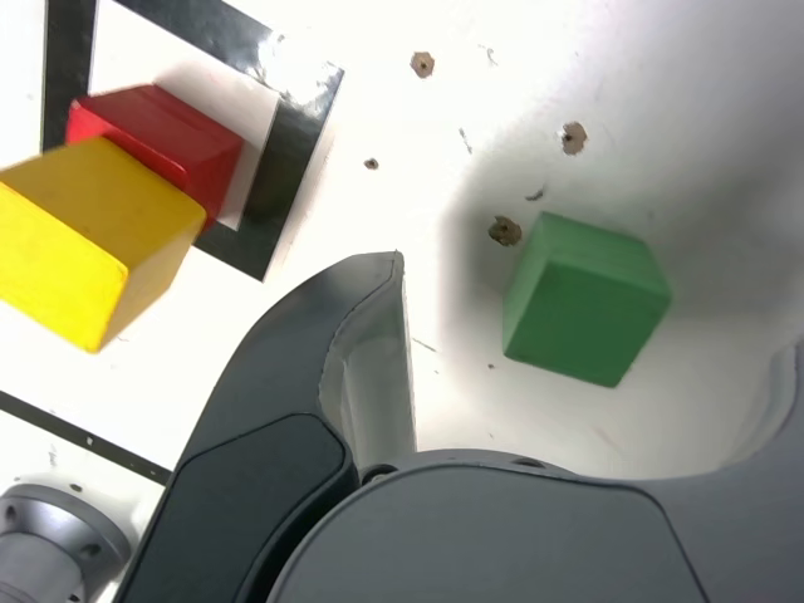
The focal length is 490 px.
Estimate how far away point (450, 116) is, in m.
0.168
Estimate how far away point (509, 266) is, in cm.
19.2
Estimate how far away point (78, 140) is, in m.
0.153
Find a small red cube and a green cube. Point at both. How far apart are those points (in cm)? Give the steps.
Small red cube: pixel (161, 137), depth: about 15.8 cm
Green cube: pixel (579, 297), depth: about 14.9 cm
Difference in the image plane: about 14.2 cm
Depth difference = 15.8 - 14.9 = 0.9 cm
Total distance = sqrt(difference in the image plane^2 + depth difference^2) = sqrt(14.2^2 + 0.9^2) = 14.2 cm
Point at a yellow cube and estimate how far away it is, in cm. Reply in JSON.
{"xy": [89, 240], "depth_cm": 12.4}
